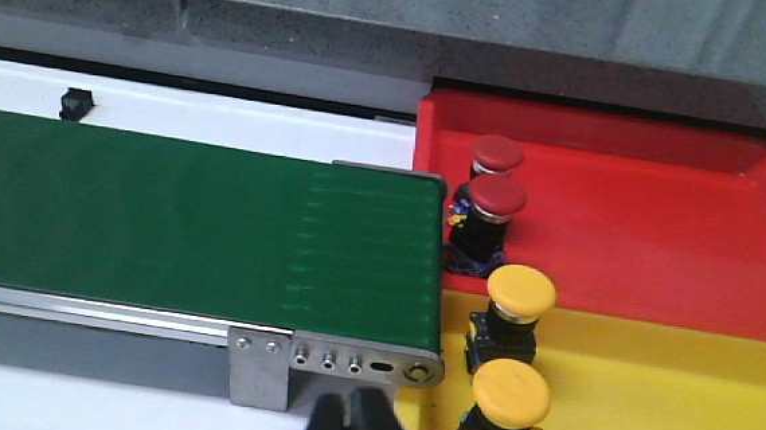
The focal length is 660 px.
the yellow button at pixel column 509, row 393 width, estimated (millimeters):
36
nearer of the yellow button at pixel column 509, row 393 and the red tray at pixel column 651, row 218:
yellow button
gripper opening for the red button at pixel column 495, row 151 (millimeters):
35
